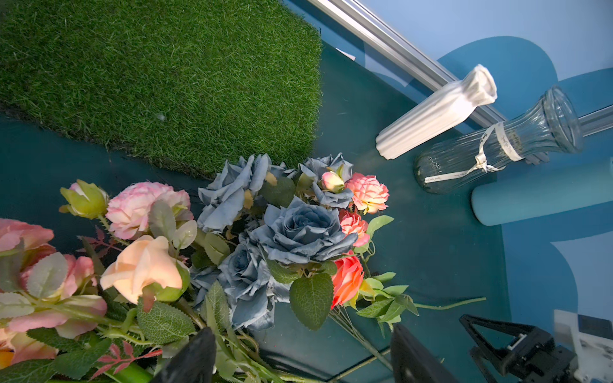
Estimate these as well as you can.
Where, right or left, would the white ribbed vase at column 452, row 102 be in a left-right mirrored copy of the picture? Answer: left
Going by the picture, should the white ribbed vase at column 452, row 102 be shifted right or left to make it more off-centre? Answer: right
